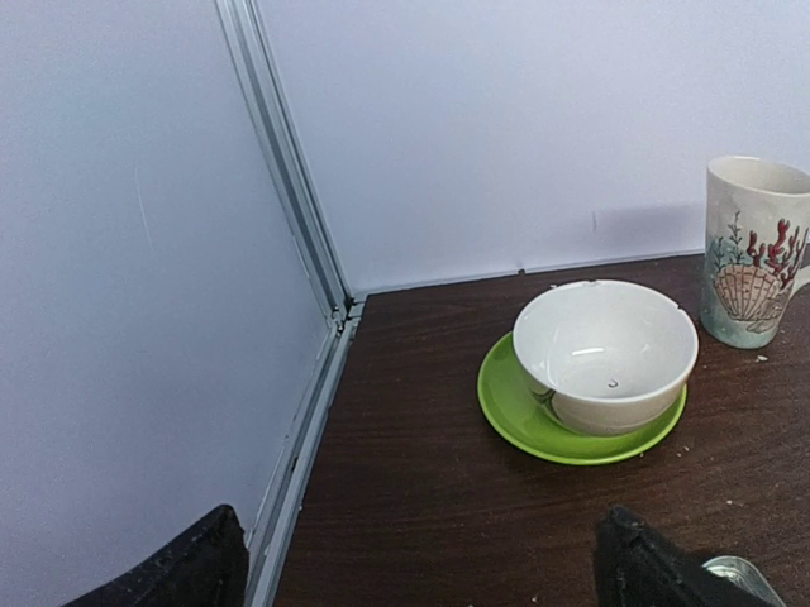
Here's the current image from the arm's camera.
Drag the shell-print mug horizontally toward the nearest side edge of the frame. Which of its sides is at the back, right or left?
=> Left.
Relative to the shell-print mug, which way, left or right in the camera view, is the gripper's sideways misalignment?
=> Left.
